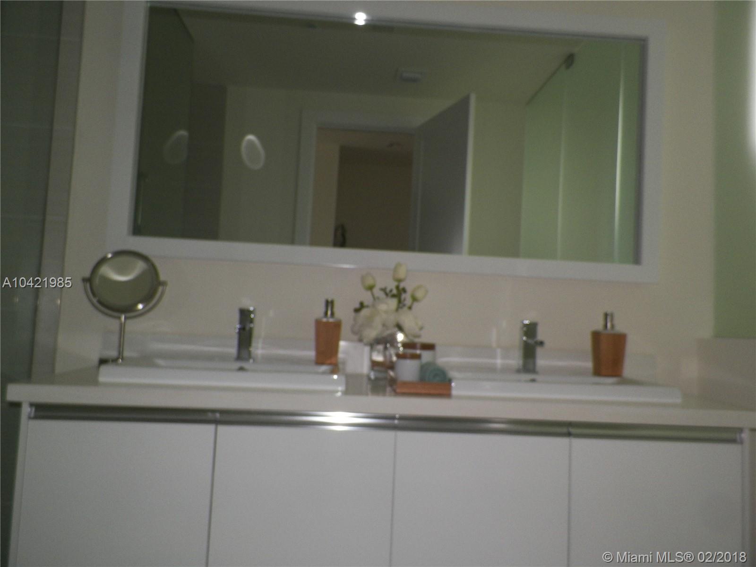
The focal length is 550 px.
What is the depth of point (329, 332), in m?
1.586
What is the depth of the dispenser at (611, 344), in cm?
166.1
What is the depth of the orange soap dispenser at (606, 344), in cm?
166.1
